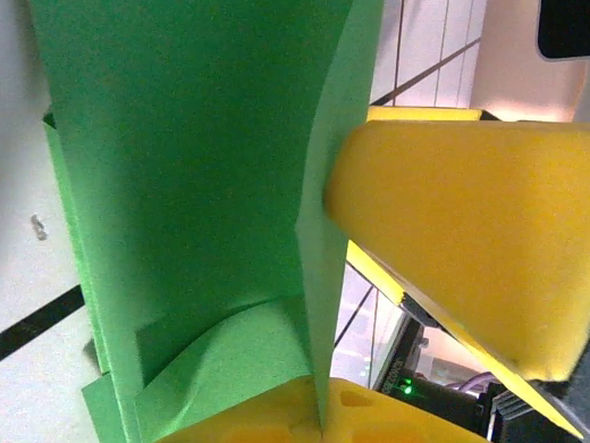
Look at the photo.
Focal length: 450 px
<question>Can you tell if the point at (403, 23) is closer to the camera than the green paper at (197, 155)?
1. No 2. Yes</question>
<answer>1</answer>
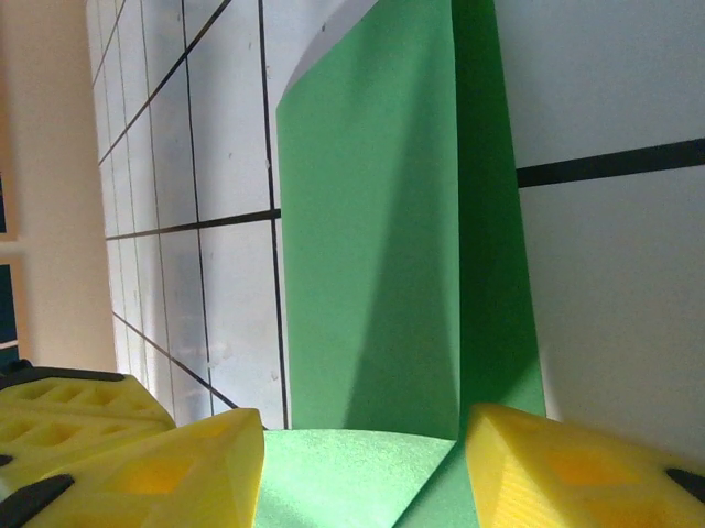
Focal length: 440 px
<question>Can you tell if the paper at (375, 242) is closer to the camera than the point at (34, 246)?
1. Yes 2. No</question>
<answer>1</answer>
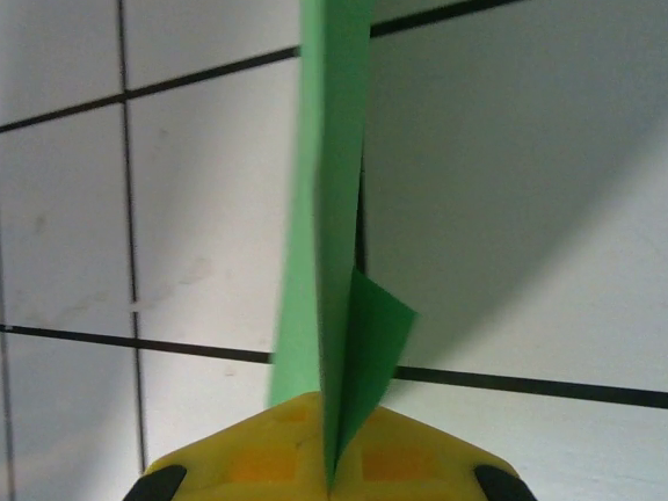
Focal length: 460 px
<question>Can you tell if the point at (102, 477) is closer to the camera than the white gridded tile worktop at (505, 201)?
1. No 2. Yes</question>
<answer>1</answer>
